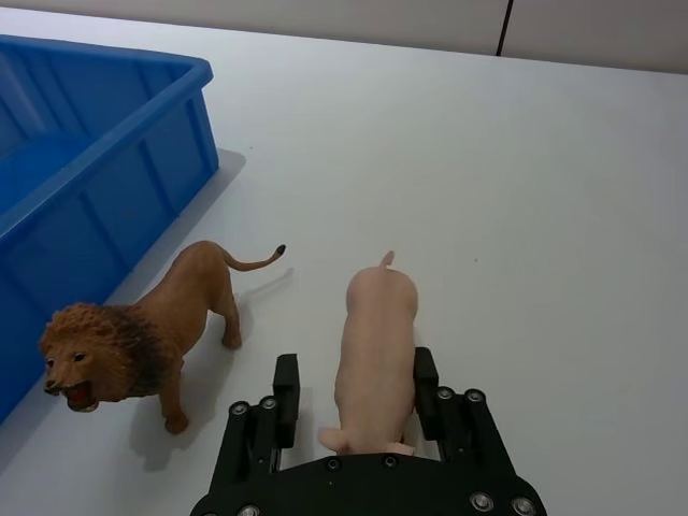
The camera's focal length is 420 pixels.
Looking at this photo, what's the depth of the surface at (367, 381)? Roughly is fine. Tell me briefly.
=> Estimated at 15 cm.
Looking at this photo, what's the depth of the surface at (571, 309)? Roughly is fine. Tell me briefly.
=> Estimated at 21 cm.
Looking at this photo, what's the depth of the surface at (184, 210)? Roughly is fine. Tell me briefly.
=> Estimated at 27 cm.
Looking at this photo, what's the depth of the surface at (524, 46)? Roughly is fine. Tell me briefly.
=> Estimated at 42 cm.
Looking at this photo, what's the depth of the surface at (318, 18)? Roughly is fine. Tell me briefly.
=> Estimated at 46 cm.
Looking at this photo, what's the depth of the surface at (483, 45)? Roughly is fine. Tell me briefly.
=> Estimated at 43 cm.
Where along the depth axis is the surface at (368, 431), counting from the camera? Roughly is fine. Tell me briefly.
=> Around 14 cm.
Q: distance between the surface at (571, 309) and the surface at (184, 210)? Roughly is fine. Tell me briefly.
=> roughly 23 cm
